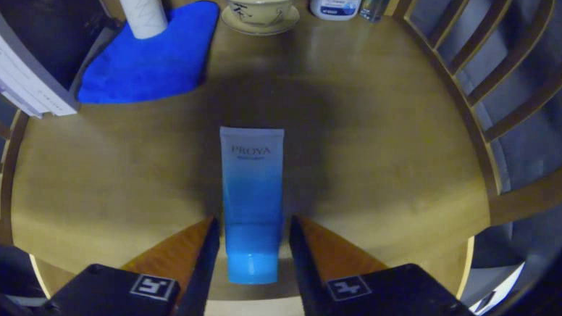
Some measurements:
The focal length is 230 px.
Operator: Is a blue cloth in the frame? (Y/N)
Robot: Y
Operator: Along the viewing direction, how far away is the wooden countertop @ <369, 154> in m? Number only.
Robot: 0.179
